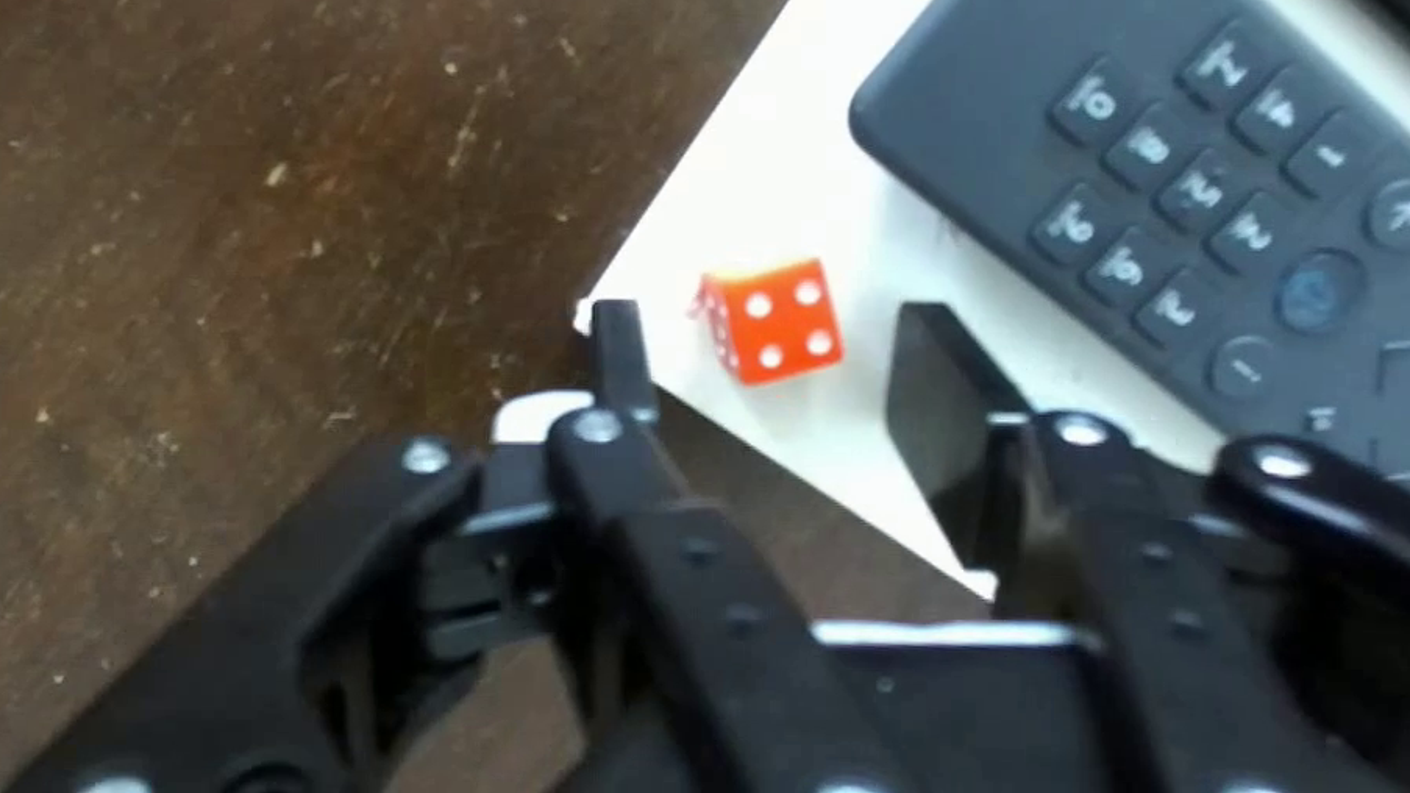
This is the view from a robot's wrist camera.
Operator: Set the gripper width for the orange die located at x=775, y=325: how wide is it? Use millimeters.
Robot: 18 mm
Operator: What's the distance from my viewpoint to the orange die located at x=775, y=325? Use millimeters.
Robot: 157 mm
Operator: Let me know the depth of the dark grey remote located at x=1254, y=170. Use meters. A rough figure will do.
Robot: 0.15 m
